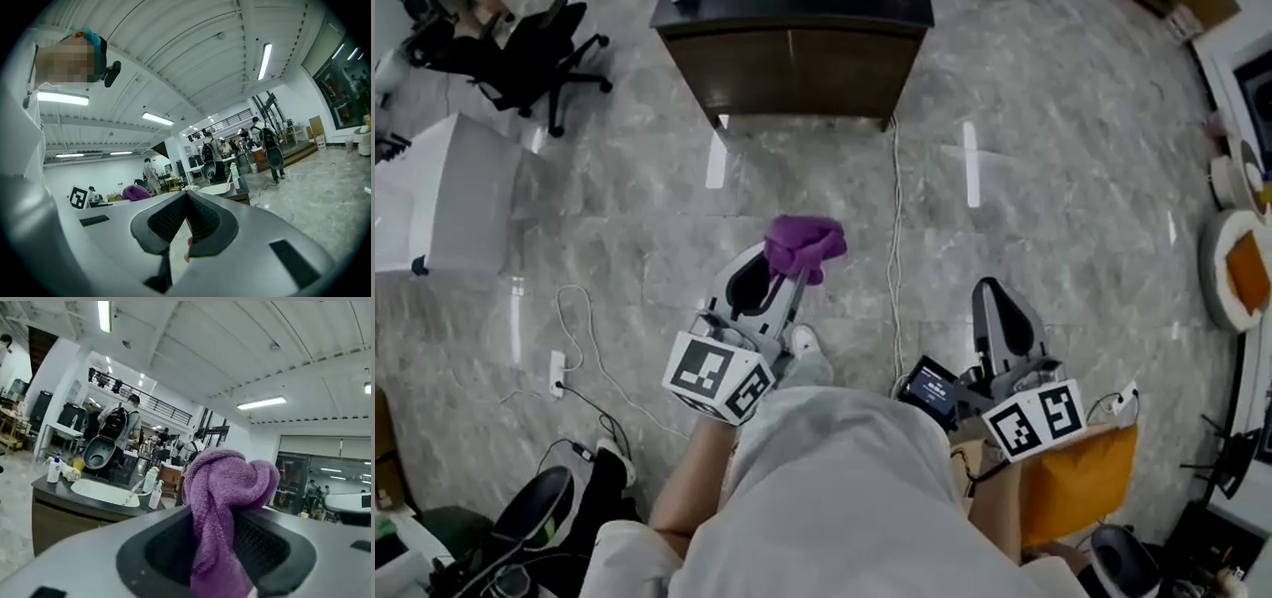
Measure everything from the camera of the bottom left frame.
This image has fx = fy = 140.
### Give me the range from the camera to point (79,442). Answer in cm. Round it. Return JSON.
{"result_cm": 328}

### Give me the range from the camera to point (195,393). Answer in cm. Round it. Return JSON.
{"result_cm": 368}

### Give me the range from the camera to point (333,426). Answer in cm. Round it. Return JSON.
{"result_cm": 222}

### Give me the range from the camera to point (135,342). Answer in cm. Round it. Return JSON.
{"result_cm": 237}

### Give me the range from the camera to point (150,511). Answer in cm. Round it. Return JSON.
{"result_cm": 85}

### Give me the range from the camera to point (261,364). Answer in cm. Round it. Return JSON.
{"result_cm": 182}

